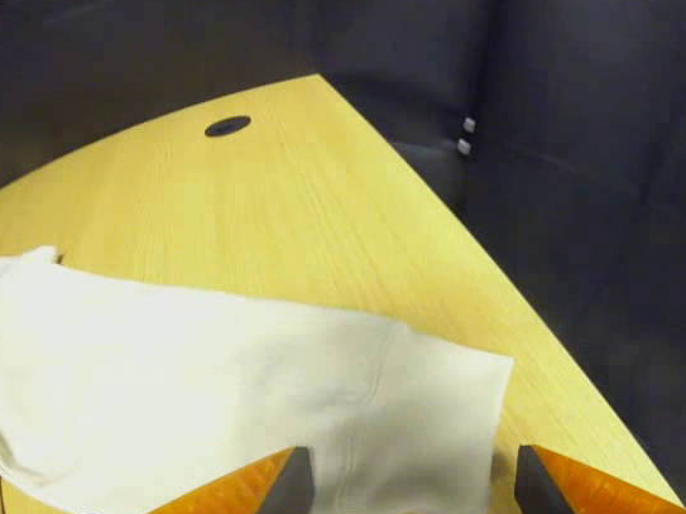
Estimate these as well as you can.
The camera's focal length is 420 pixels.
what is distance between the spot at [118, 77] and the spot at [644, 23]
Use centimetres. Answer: About 65.0 cm.
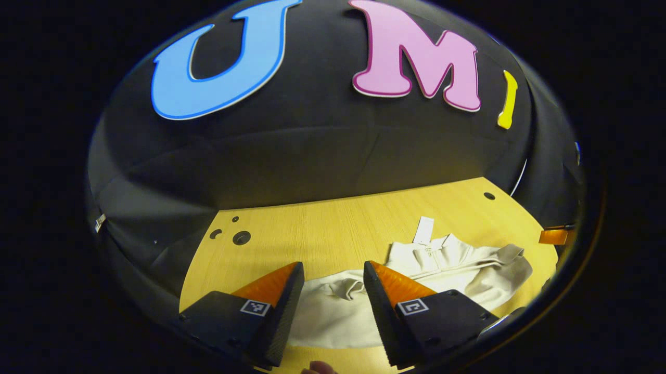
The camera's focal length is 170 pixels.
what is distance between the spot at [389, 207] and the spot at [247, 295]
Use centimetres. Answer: About 41.9 cm.
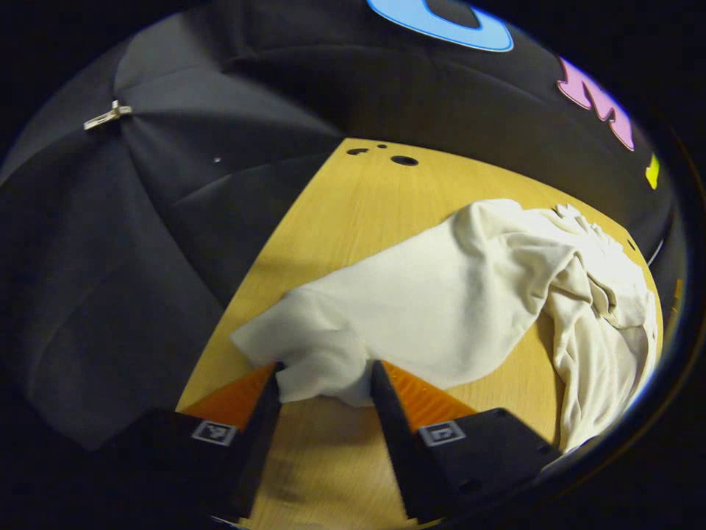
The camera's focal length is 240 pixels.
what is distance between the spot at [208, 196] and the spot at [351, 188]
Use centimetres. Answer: About 29.3 cm.
